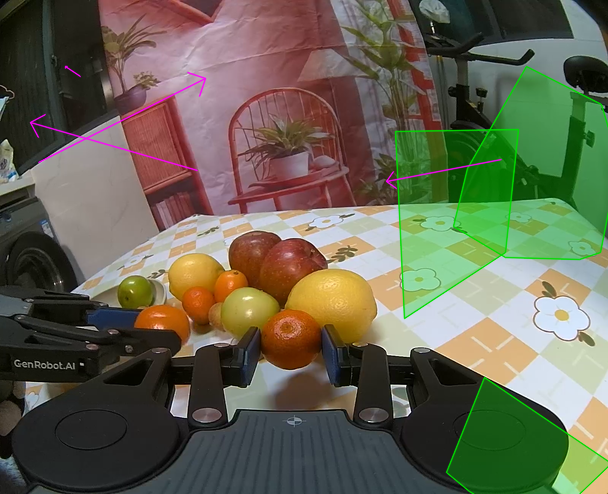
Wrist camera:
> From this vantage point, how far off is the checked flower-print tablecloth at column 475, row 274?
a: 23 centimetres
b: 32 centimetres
a
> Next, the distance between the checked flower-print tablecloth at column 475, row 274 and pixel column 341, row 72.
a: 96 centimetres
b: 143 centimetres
a
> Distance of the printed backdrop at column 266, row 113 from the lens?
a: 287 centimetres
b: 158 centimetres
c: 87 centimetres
c
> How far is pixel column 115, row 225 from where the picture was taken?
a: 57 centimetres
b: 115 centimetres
b
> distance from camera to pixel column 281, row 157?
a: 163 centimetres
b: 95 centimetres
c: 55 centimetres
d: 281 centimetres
b
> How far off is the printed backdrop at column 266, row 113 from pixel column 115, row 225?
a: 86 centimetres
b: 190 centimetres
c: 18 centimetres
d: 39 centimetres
a
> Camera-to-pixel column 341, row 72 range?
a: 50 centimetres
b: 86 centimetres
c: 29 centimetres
b
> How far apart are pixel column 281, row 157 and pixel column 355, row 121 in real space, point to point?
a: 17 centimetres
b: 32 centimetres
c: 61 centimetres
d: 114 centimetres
b
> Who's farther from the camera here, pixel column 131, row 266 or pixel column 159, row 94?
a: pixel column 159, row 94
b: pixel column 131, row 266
a
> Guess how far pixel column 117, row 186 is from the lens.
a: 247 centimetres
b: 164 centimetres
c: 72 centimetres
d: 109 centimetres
d
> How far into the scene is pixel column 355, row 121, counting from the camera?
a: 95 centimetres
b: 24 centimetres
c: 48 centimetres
a
